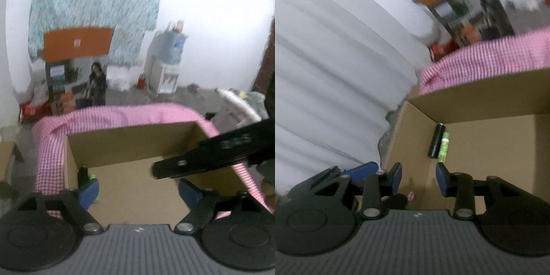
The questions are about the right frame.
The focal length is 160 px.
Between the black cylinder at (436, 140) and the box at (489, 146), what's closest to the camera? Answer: It's the box.
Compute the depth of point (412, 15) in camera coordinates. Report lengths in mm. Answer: About 1182mm from the camera.
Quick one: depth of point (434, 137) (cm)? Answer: Maybe 37.6cm.
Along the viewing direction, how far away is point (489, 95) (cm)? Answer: Close to 24.4cm.
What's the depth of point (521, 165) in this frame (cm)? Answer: Around 23.1cm.
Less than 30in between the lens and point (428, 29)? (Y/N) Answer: N
